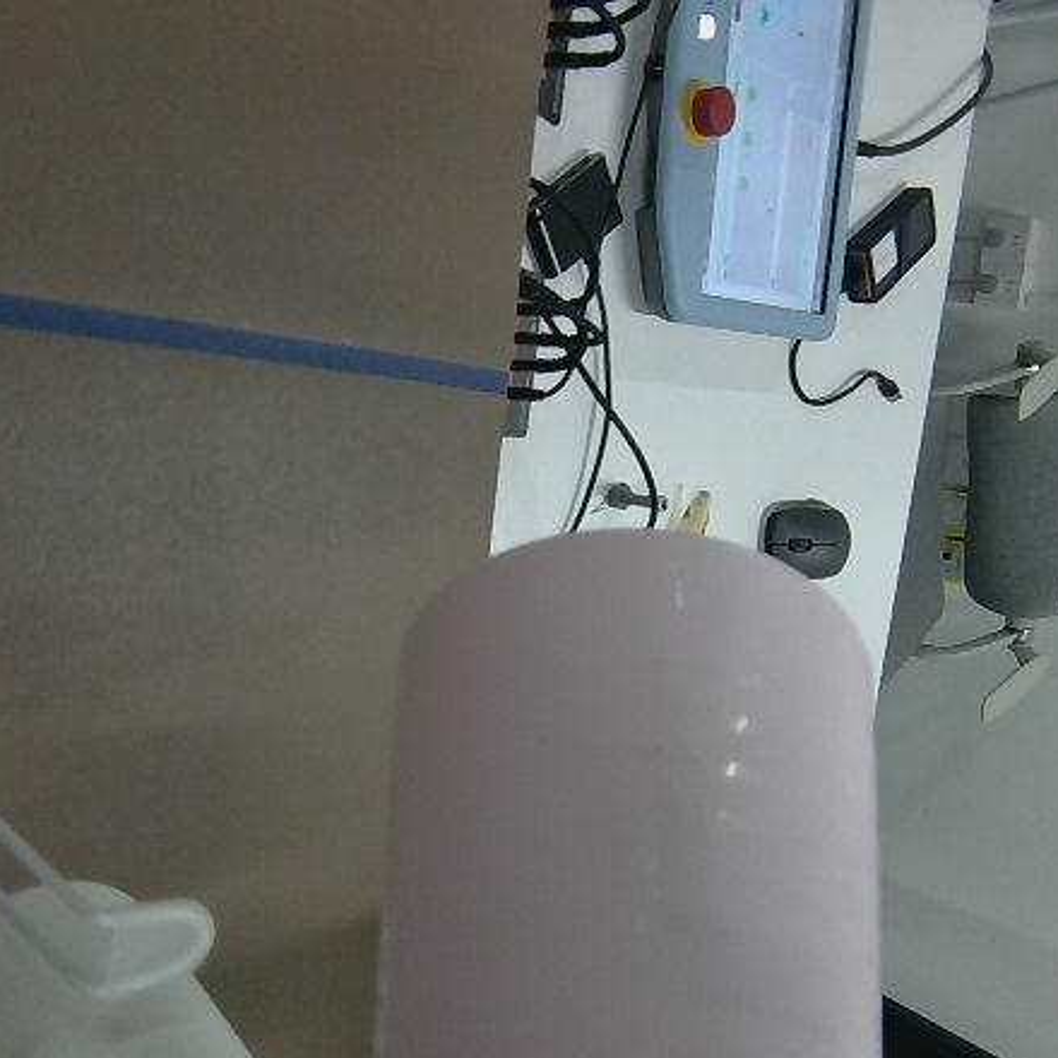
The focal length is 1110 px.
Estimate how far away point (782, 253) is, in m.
0.781
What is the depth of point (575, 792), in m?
0.135
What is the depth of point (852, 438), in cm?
98.0
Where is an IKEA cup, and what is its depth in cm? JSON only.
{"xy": [628, 845], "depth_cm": 13.1}
